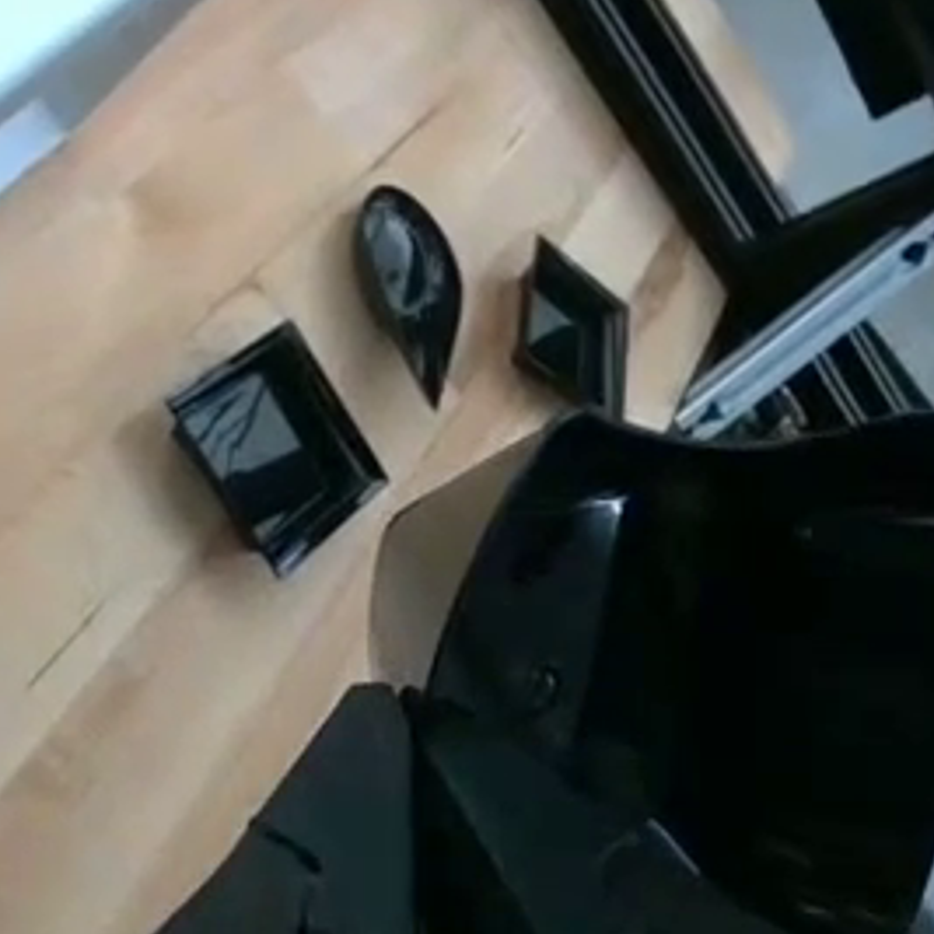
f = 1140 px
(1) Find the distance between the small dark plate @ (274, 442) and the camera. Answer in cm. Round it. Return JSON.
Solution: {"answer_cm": 36}
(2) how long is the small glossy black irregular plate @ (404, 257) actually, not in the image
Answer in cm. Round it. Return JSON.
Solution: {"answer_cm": 7}
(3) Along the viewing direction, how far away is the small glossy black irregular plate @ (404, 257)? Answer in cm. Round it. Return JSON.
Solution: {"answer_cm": 42}
